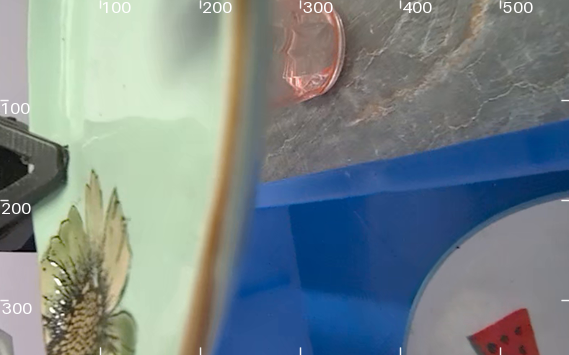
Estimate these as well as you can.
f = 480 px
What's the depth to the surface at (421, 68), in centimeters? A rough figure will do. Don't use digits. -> thirty centimetres
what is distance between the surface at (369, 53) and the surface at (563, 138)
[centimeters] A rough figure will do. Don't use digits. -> nineteen centimetres
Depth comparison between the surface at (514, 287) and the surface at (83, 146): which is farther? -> the surface at (514, 287)
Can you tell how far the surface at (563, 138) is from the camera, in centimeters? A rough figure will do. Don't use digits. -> fifteen centimetres
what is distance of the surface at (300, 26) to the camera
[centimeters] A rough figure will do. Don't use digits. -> thirty-seven centimetres
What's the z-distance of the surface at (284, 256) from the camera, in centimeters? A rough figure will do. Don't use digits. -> thirty-nine centimetres
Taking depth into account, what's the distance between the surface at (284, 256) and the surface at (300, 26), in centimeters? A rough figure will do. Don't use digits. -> sixteen centimetres
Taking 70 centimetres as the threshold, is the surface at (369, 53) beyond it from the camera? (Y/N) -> N
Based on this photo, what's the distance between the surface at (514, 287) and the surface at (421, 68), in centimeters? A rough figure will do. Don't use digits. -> thirteen centimetres
